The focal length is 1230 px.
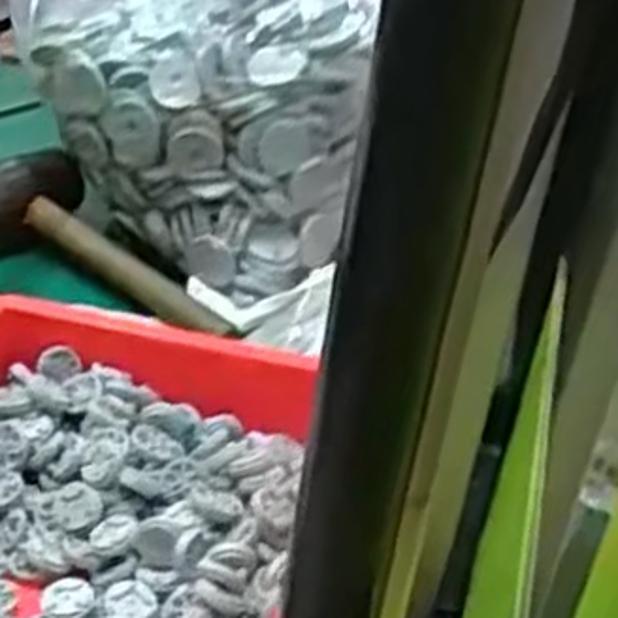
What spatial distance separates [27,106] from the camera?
1331 mm

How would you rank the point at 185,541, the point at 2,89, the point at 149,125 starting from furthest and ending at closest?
the point at 2,89, the point at 149,125, the point at 185,541

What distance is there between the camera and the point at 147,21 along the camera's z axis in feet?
3.503

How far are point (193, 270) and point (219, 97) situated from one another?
6.18 inches

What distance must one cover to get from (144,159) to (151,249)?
0.099 m

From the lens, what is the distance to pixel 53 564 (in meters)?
0.698

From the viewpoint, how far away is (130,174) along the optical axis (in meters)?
1.032

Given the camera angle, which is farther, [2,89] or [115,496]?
[2,89]

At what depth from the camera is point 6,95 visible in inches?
54.77

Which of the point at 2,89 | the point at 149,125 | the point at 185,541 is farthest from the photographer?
the point at 2,89

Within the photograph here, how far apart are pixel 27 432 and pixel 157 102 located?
0.342 m

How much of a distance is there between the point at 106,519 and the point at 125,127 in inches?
15.92

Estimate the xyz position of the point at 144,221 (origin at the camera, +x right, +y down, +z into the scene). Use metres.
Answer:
(-0.140, -0.074, 1.046)

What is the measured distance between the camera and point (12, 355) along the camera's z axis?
809 mm

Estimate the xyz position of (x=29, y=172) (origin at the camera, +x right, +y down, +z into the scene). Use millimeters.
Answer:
(-241, -118, 1060)

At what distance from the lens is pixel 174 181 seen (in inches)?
40.61

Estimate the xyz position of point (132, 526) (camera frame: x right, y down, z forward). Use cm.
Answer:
(-10.4, 12.8, 71.4)

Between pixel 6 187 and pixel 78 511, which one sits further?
pixel 6 187

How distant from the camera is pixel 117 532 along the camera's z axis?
71.1cm

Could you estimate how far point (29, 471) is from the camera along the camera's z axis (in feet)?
2.439

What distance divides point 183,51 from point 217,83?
48mm

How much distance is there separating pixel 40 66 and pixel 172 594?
54.8 centimetres

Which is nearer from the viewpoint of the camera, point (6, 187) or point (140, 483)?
point (140, 483)
